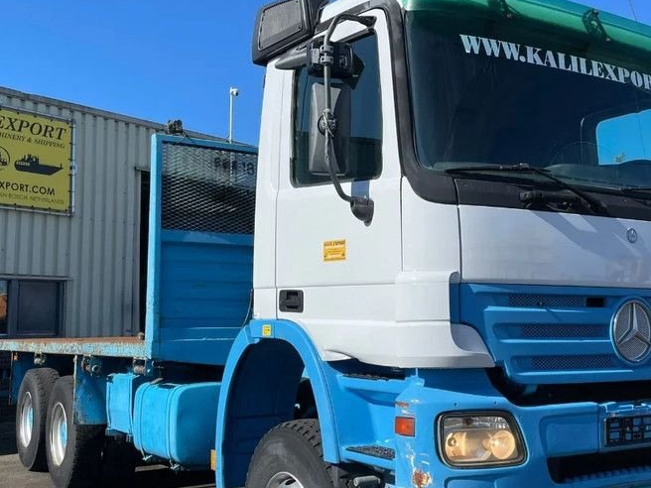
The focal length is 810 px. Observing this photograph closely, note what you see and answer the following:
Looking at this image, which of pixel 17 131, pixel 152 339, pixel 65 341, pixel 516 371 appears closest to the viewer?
pixel 516 371

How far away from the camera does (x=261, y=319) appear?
4502mm

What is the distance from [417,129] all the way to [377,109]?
0.87 ft

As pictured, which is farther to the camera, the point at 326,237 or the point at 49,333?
the point at 49,333

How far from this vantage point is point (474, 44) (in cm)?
387

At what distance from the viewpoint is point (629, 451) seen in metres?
3.83

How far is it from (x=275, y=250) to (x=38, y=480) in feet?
17.9

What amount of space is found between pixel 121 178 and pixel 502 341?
11385 millimetres

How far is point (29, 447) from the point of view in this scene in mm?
8975

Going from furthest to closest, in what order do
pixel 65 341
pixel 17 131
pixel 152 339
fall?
pixel 17 131
pixel 65 341
pixel 152 339

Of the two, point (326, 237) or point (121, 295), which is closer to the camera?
point (326, 237)

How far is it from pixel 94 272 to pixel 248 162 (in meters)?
7.82

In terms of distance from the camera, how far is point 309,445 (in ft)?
13.1

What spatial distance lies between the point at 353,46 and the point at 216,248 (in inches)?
108

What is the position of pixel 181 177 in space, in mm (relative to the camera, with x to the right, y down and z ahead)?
(-1082, -503, 6236)

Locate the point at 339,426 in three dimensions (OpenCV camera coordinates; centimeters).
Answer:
(7, 84, 376)

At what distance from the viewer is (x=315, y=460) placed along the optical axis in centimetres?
394

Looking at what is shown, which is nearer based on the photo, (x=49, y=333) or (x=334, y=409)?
(x=334, y=409)

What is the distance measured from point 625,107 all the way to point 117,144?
10.9m

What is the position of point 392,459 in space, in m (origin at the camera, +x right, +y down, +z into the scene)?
(0.29, 0.92, 3.45)

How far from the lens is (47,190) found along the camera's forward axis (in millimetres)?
13047

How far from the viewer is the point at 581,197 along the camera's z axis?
3.75 metres

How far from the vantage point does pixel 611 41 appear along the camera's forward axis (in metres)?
4.32
